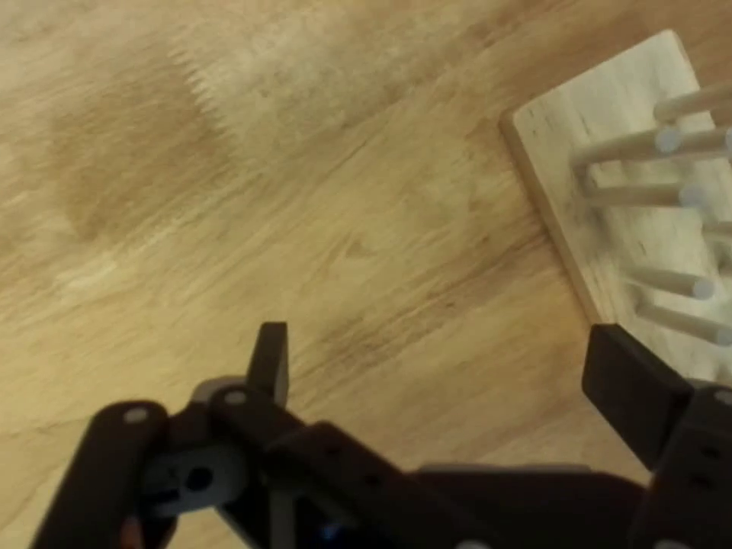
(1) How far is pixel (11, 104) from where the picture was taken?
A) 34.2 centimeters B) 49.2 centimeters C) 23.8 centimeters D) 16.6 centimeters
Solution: D) 16.6 centimeters
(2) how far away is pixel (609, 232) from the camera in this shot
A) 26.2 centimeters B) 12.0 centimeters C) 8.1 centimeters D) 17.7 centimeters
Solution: D) 17.7 centimeters
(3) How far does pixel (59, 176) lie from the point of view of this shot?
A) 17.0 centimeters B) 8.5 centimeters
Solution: A) 17.0 centimeters
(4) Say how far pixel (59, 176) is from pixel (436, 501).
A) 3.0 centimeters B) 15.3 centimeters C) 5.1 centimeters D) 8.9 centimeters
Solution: B) 15.3 centimeters
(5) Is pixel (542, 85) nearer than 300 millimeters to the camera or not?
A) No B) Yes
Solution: B) Yes
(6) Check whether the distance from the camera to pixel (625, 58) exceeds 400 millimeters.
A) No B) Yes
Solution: A) No
